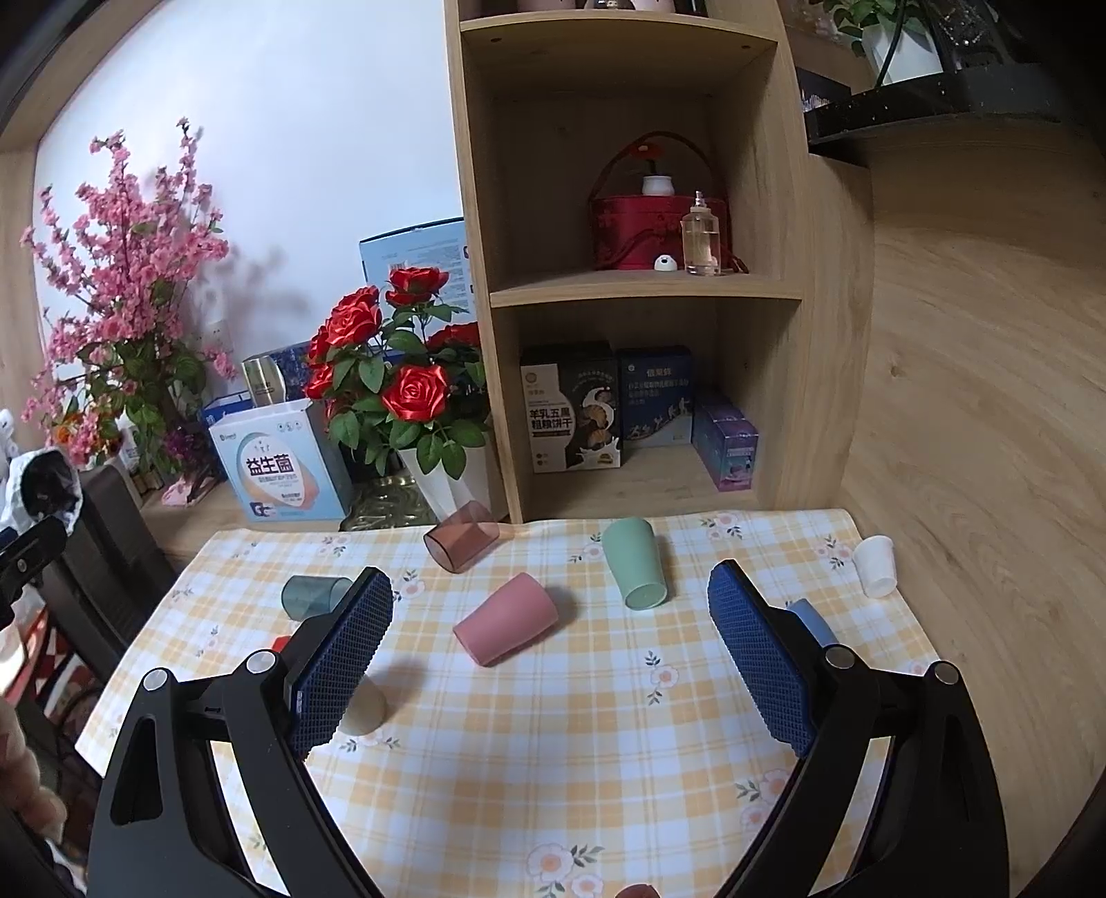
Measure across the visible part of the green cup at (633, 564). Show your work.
True span ≈ 6.0 cm
Edges: (612, 571), (659, 556)
Apparent span = √((659 - 612)² + (571 - 556)²) = 49 px
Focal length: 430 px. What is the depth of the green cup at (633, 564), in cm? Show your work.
Depth = focal length × true span / apparent span = 430 × 6.0 / 49 = 52.7 cm
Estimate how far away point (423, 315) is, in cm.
53.0
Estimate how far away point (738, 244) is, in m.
0.62
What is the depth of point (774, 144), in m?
0.41
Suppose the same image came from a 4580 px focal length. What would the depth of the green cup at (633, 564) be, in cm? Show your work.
Depth = focal length × true span / apparent span = 4580 × 6.0 / 49 = 560.8 cm
